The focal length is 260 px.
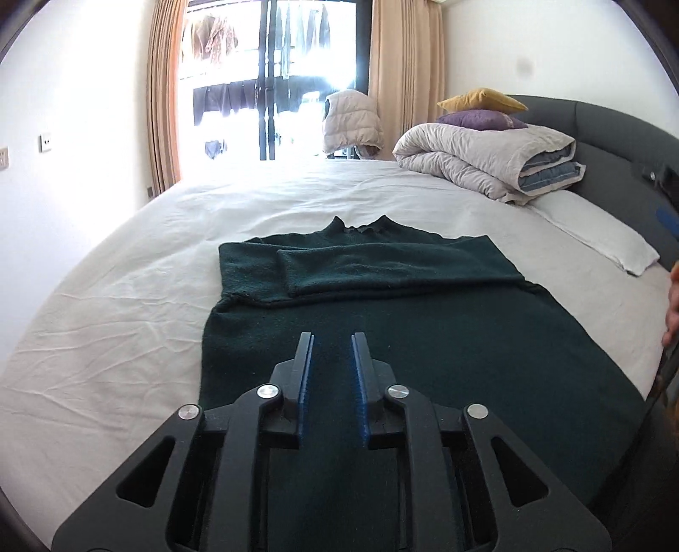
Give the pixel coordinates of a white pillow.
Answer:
(594, 234)

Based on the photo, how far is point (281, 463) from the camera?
0.133 metres

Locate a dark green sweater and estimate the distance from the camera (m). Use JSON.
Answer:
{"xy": [382, 340], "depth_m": 0.232}

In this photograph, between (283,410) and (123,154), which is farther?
(123,154)

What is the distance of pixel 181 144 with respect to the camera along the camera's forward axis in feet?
6.137

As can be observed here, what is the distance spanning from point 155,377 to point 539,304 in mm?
455

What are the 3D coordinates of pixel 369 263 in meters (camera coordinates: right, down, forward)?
(0.051, -0.014, 0.354)

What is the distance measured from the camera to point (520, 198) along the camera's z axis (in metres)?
0.833

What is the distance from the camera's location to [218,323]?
9.31 inches

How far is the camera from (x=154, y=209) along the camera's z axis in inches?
22.81

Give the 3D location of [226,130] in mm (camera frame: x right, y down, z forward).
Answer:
(-1453, -1969, 3020)

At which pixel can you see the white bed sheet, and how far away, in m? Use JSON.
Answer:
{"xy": [127, 297], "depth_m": 0.276}

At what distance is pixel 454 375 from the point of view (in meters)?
0.194

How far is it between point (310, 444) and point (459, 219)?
61.8 cm

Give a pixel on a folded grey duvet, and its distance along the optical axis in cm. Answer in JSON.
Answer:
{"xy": [488, 157], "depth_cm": 84.4}

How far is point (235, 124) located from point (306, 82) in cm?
118.2

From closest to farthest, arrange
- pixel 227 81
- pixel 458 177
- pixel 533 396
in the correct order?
pixel 533 396, pixel 458 177, pixel 227 81

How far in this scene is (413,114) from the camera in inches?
81.89

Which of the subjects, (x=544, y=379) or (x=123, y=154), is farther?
(x=123, y=154)

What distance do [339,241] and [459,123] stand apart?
113.8 centimetres

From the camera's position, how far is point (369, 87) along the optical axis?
77.10 inches
